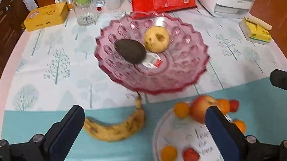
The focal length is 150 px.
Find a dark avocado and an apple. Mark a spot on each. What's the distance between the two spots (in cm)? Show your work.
Dark avocado: pixel (130, 51), depth ≈ 35.3 cm
Apple: pixel (202, 108), depth ≈ 26.5 cm
Offset across the image ≈ 18.8 cm
Depth offset = 35.3 − 26.5 = 8.8 cm
Total distance = √(offset across the image² + depth offset²) = √(18.8² + 8.8²) = 20.8 cm
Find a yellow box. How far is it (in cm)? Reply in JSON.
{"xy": [47, 19], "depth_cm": 46.5}
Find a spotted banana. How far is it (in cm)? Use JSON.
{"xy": [117, 128], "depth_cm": 26.0}
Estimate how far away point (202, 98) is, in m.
0.28
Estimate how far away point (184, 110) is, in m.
0.29
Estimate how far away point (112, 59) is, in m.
0.35
